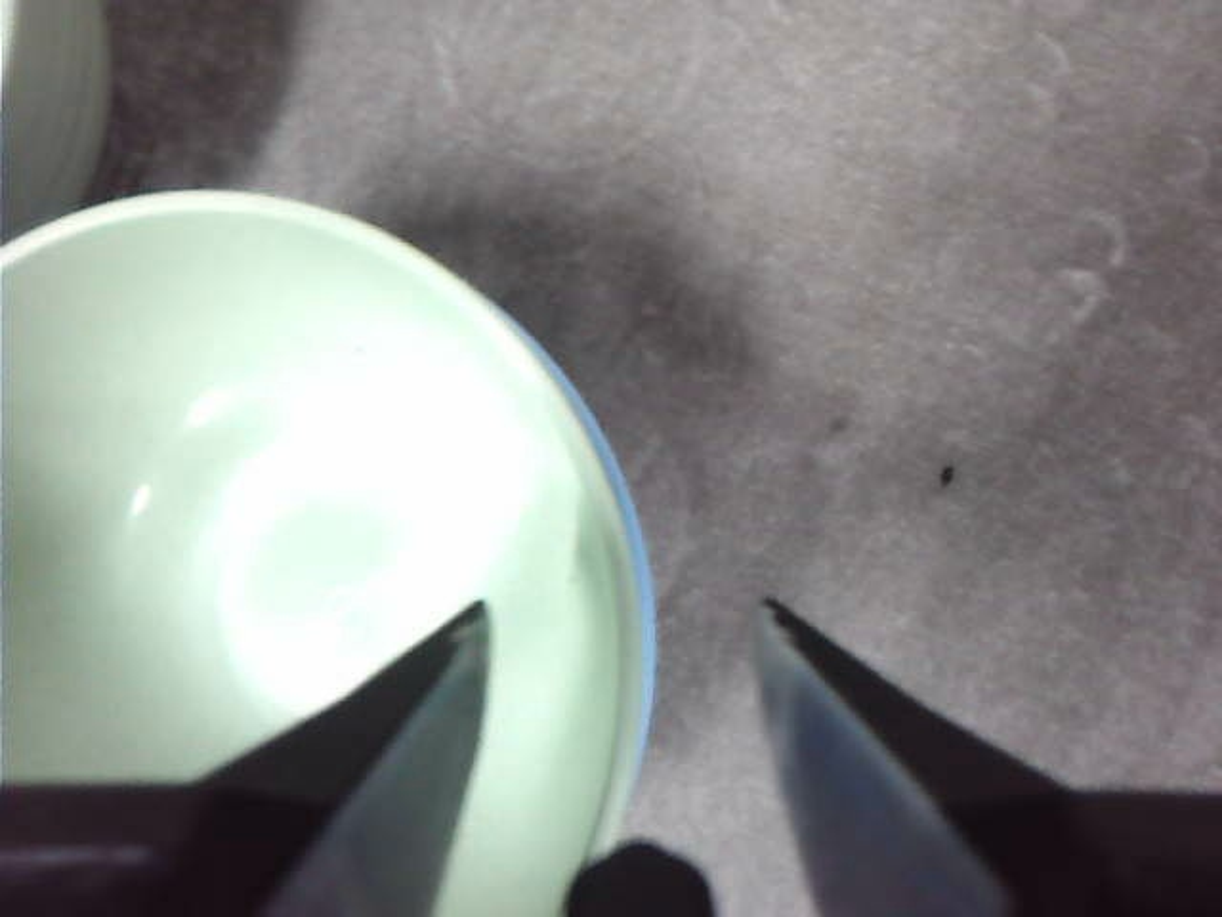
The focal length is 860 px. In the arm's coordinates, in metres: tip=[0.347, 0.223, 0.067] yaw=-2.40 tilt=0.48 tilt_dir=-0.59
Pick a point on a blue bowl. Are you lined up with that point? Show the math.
Blue bowl: pixel (642, 606)
Spot straight below the gripper: (625, 621)
Offset right in the image ≈ 0.003 m
Offset up in the image ≈ 0.002 m
Image right, in the arm's axes = (cos(yaw), sin(yaw)) = (cos(-2.40), sin(-2.40)) = (-0.737, -0.675)
Image up, in the arm's axes = (-sin(yaw), cos(yaw)) = (0.675, -0.737)
Move = offset right × image right + offset up × image up = 0.003 × (-0.737, -0.675) + 0.002 × (0.675, -0.737) = (-0.001, -0.003) m
New position = tip + move = (0.347, 0.223) + (-0.001, -0.003) = (0.346, 0.220) m
Distance to move = √((-0.001)² + (-0.003)²) = 0.003 m
Lined up (within 0.02 m)? 0.003 < 0.02, so yes
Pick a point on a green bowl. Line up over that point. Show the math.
Green bowl: pixel (287, 554)
Spot straight below the gripper: (625, 621)
Offset right in the image ≈ -0.080 m
Offset up in the image ≈ 0.008 m
Image right, in the arm's axes = (cos(yaw), sin(yaw)) = (cos(-2.40), sin(-2.40)) = (-0.737, -0.675)
Image up, in the arm's axes = (-sin(yaw), cos(yaw)) = (0.675, -0.737)
Move = offset right × image right + offset up × image up = -0.080 × (-0.737, -0.675) + 0.008 × (0.675, -0.737) = (0.064, 0.048) m
New position = tip + move = (0.347, 0.223) + (0.064, 0.048) = (0.411, 0.271) m
Distance to move = √(0.064² + 0.048²) = 0.080 m
Lined up before the move (within 0.02 m)? 0.080 ≥ 0.02, so no
